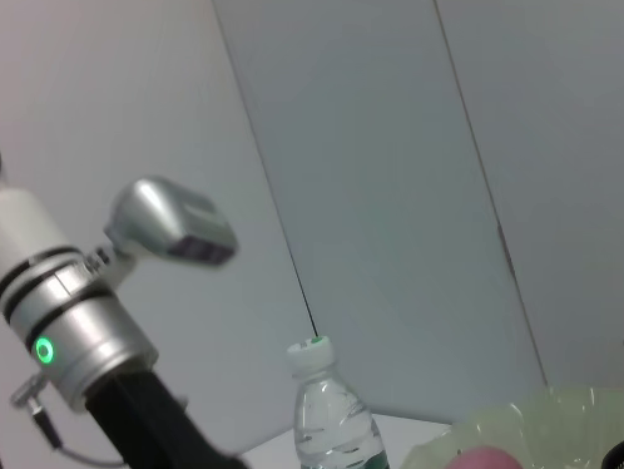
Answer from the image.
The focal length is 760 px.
I'm trying to figure out if the spot at pixel <331, 247> or the spot at pixel <506, 112> is closer to the camera. Which?

the spot at pixel <506, 112>

distance camera the spot at pixel <277, 356>

39.4in

How long would a straight line from the spot at pixel <3, 353> to the spot at pixel <277, 356> be?

13.0in

How far off is the spot at pixel <89, 391> from the spot at pixel <609, 310>?

15.4in

How far is the spot at pixel <3, 353> from where the picture was taken?

33.2in

distance camera the spot at pixel <158, 267>

36.7in

Distance from the spot at pixel <506, 112> to the spot at pixel <158, 267>?

19.1in

